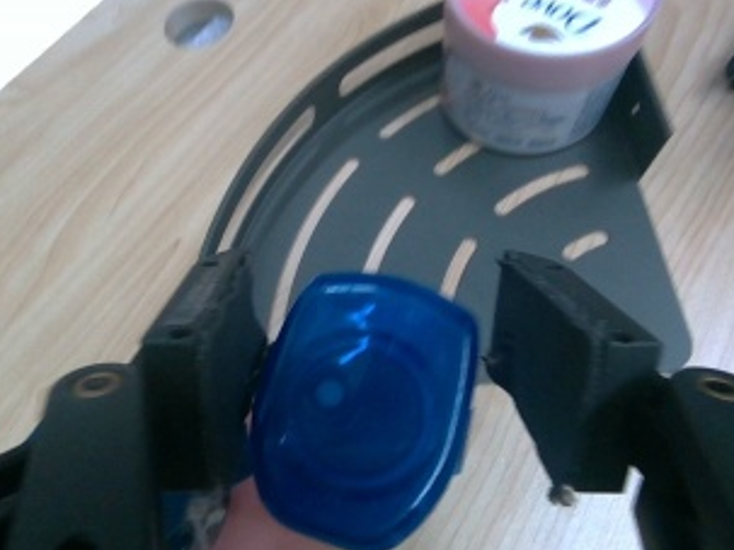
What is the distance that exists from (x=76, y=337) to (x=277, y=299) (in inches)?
4.19

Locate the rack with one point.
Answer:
[597, 279]

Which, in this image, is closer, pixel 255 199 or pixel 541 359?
pixel 541 359

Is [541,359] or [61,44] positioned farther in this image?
[61,44]

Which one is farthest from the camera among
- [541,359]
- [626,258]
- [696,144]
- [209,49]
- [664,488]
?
[209,49]

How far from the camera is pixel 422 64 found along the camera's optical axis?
0.324 m

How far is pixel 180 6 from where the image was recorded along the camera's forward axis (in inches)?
14.41

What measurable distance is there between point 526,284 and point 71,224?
280mm

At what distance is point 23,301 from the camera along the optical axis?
270 mm

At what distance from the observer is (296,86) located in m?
0.327

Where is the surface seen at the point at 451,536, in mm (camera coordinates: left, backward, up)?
(-34, -218, -107)

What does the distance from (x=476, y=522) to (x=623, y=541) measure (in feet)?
0.188

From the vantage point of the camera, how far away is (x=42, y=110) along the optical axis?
32.9 cm

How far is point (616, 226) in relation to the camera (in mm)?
274

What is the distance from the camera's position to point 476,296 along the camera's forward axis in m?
0.261

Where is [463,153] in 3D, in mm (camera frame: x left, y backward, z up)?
(-53, -297, 67)

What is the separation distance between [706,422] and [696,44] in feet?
1.123

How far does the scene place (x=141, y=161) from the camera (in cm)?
30.7
